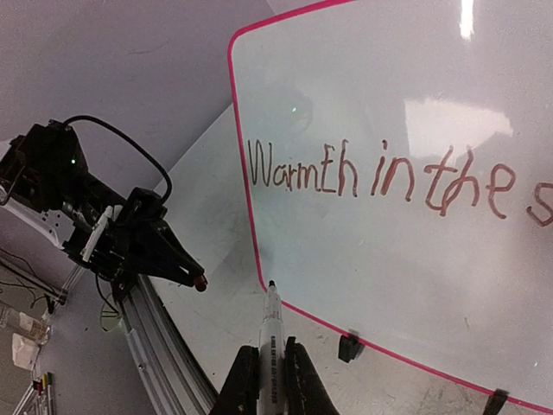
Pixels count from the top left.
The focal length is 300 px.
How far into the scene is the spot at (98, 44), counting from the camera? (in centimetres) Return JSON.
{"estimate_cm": 57.6}
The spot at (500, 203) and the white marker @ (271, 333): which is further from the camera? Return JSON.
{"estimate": "spot at (500, 203)"}
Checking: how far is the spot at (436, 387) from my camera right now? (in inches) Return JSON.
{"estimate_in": 8.8}
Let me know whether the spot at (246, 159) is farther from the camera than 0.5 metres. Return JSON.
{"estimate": false}
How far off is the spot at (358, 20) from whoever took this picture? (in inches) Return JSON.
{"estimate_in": 6.8}
